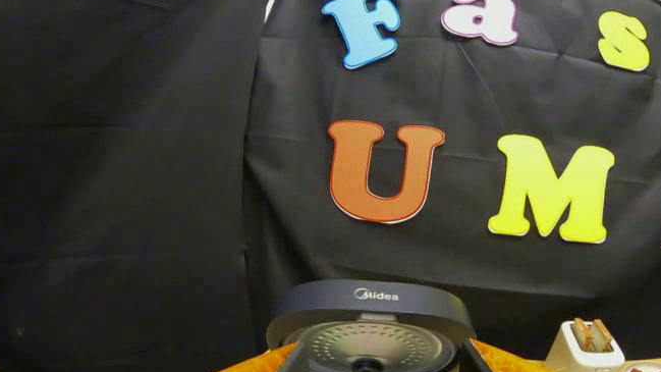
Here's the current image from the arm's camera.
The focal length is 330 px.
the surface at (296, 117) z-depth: 92.3 centimeters
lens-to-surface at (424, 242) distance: 80.7 centimeters
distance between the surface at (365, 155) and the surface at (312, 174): 16.0 centimeters
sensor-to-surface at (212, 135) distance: 85.3 centimeters
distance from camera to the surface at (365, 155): 86.7 centimeters
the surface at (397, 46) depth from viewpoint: 84.6 centimeters
